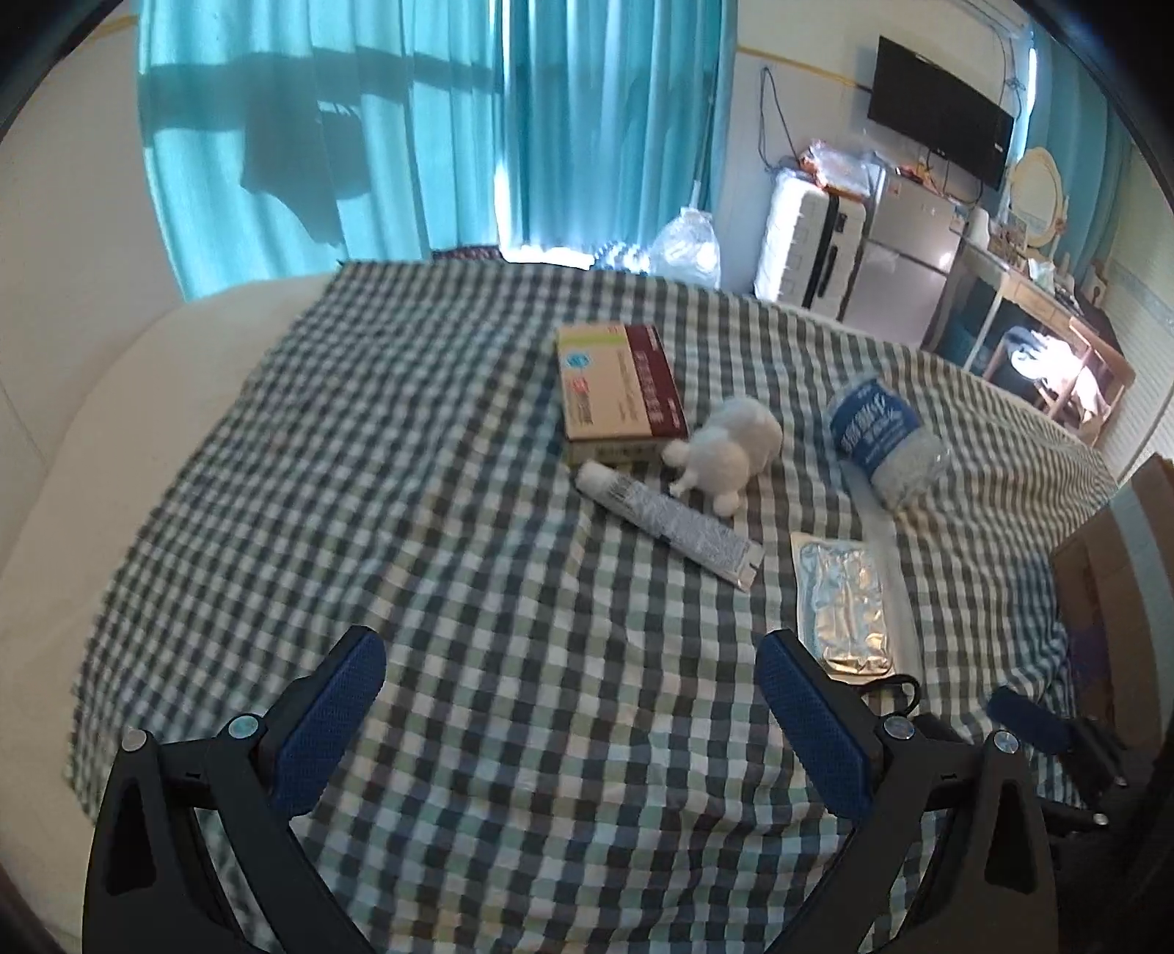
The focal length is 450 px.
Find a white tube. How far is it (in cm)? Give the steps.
Pixel: (668, 525)
Edge pixels: (581, 465), (757, 572)
Size in the image = √((757 - 581)² + (572 - 465)²) = 206 px
Actual size ≈ 11.7 cm
Distance from the camera = focal length × actual size / size in the image = 450 × 11.7 / 206 = 25.6 cm
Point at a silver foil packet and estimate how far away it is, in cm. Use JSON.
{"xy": [844, 609], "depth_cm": 21.5}
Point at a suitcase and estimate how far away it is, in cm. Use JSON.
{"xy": [807, 242], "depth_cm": 120.1}
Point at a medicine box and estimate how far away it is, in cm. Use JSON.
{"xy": [616, 389], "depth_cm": 27.5}
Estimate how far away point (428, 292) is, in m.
0.387
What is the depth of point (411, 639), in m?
0.206
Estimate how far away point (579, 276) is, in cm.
36.8
